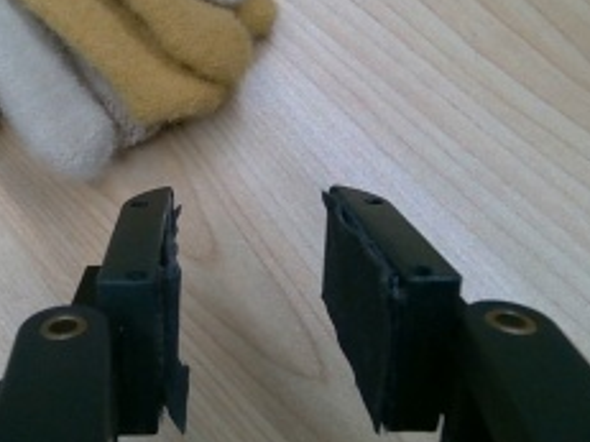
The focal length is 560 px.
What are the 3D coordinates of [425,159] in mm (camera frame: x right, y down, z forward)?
(35, -17, 161)

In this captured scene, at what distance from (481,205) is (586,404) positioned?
10.5cm

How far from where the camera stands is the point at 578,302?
0.159 metres

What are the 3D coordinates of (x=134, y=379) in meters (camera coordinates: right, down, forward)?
(-0.021, 0.021, 0.072)

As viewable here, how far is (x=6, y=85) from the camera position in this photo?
12.3cm

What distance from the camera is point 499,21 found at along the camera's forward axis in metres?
0.180

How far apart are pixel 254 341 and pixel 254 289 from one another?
1.3 centimetres

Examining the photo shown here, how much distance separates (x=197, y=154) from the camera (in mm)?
149

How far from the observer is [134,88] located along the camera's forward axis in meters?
0.133

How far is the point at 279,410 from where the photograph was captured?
0.136m

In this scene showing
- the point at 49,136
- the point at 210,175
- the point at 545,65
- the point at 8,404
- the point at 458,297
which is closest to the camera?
the point at 8,404

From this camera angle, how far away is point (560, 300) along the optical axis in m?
0.158

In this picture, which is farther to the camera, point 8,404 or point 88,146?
point 88,146

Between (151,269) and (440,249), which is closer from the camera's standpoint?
(151,269)

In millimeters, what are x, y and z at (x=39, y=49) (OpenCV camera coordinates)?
(-63, -43, 128)

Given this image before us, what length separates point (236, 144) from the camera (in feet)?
0.499

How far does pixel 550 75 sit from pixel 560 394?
14.0 cm

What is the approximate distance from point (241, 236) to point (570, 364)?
91mm

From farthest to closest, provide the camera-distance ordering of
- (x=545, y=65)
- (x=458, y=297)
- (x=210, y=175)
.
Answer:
(x=545, y=65) > (x=210, y=175) > (x=458, y=297)

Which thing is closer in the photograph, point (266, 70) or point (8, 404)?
point (8, 404)

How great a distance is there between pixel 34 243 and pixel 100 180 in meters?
0.024

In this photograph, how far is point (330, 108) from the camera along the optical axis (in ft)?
0.526

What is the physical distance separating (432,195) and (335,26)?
58 mm
